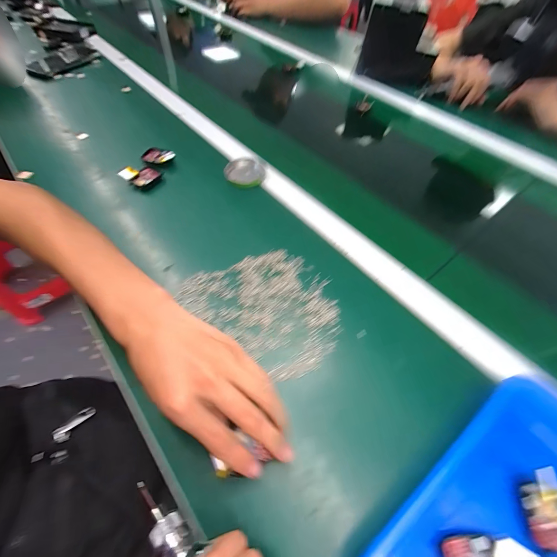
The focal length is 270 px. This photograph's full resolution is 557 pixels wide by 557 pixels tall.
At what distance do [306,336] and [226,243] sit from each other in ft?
0.910

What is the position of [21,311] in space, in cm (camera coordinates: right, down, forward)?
(-97.3, 12.5, 101.3)

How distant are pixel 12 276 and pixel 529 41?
1.738 metres

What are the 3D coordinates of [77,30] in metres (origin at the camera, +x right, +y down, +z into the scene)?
(-0.543, -0.671, 0.724)

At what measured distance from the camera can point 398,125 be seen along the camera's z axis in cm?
74.7

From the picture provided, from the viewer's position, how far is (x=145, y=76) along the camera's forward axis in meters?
0.619

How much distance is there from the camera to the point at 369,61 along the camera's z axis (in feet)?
2.429

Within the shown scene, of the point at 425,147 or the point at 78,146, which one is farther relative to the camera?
the point at 425,147

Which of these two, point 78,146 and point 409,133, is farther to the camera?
point 409,133

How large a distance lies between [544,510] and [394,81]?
0.985 metres

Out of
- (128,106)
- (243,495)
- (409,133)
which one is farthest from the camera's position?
(409,133)

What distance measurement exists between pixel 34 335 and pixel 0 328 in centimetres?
11.4

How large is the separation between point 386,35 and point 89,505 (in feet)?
3.385

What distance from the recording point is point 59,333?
1.024m

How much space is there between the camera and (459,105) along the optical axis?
0.653 m

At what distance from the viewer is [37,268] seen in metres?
1.116

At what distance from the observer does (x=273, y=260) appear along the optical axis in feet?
1.142

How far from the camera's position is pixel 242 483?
231 millimetres

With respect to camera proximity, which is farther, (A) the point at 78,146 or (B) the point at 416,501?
(A) the point at 78,146

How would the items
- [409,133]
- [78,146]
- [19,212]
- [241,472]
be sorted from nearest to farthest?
1. [241,472]
2. [19,212]
3. [78,146]
4. [409,133]

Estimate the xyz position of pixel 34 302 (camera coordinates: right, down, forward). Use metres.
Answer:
(-0.888, 0.089, 0.974)

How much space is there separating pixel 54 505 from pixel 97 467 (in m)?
0.040

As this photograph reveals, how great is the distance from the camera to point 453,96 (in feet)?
2.101
